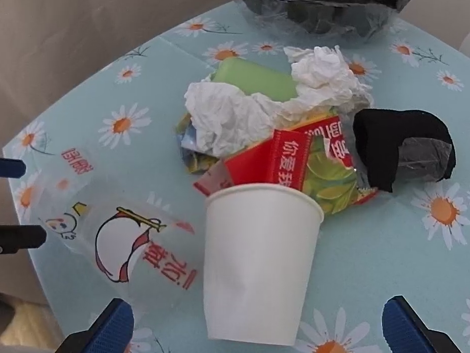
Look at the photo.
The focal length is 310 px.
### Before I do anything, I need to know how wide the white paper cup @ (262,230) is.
Around 6.5 cm, I'd say.

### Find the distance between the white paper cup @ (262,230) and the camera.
It's 17.7 cm away.

